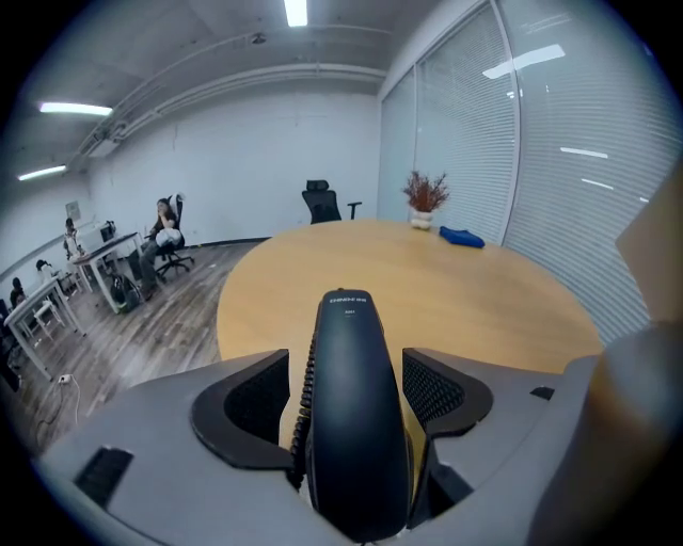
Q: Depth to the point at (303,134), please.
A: Approx. 79.8 inches
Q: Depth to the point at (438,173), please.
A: Approx. 42.2 inches
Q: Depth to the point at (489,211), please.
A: Approx. 27.6 inches
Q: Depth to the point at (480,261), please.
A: Approx. 14.3 inches
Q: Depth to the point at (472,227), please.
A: Approx. 33.2 inches
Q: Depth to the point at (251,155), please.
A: Approx. 80.5 inches
